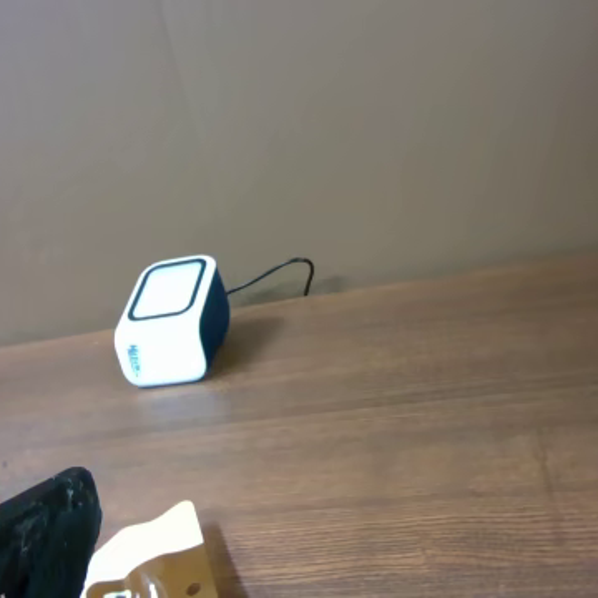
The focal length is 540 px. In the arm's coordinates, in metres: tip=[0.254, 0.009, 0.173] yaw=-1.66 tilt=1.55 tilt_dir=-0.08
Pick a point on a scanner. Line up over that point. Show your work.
Scanner: pixel (173, 321)
Spot straight below the gripper: below the picture
Offset right in the picture ≈ -0.205 m
Offset up in the picture ≈ 0.374 m
Picture right, in the arm's axes = (cos(yaw), sin(yaw)) = (cos(-1.66), sin(-1.66)) = (-0.089, -0.996)
Picture up, in the arm's axes = (-sin(yaw), cos(yaw)) = (0.996, -0.089)
Move = offset right × picture right + offset up × picture up = -0.205 × (-0.089, -0.996) + 0.374 × (0.996, -0.089) = (0.391, 0.171) m
Target = tip + move = (0.254, 0.009) + (0.391, 0.171) = (0.645, 0.180) m
Length of the move = √(0.391² + 0.171²) = 0.427 m
Lined up to begin with (within 0.02 m)? 0.427 ≥ 0.02, so no
